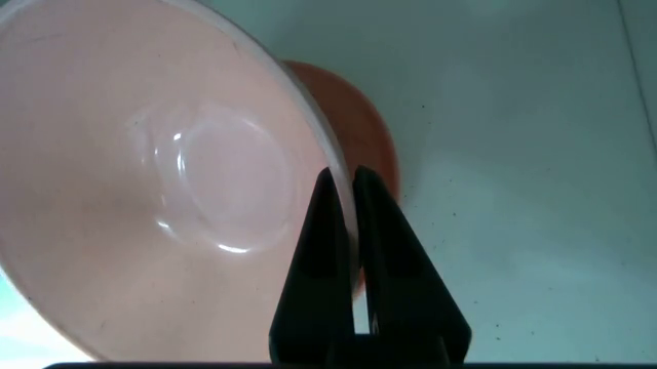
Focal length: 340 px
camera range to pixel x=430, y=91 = 192 mm
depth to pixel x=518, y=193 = 159 mm
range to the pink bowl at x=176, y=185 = 166 mm
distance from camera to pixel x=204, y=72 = 134 mm
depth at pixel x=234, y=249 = 169 mm
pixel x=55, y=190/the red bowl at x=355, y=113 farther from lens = The red bowl at x=355, y=113
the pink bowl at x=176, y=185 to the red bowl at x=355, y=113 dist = 104 mm
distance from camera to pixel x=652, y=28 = 159 mm
